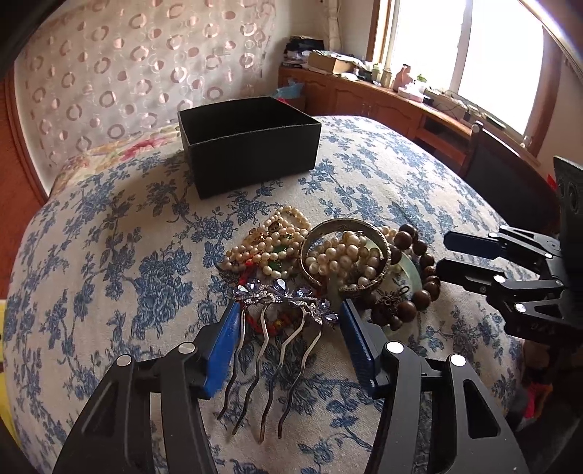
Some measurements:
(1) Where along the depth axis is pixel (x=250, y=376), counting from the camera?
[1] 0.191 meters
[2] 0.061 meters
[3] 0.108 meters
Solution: 3
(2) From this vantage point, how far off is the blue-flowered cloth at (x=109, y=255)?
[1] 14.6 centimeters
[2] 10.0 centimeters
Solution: 1
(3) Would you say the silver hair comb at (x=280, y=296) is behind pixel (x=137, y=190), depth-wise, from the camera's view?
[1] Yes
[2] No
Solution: 2
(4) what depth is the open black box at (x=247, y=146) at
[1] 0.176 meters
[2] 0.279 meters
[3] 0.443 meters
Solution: 1
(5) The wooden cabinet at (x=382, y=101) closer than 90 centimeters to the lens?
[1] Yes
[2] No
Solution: 2
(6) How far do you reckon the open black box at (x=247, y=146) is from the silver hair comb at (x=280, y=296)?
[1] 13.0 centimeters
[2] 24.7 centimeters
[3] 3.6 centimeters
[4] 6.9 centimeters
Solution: 1
